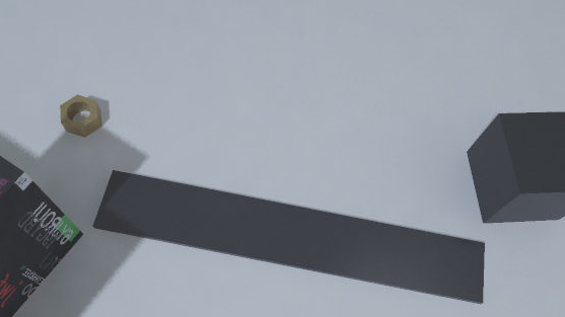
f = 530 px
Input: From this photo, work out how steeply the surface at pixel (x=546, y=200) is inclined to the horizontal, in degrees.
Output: 90
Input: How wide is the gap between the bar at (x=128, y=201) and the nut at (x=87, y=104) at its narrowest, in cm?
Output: 3
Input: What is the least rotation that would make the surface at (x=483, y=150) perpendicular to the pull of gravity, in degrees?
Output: 90
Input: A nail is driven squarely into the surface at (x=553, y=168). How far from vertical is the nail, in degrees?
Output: 0
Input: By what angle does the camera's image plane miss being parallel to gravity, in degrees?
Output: 64
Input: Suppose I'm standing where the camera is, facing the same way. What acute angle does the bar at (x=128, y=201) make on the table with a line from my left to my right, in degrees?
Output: 11
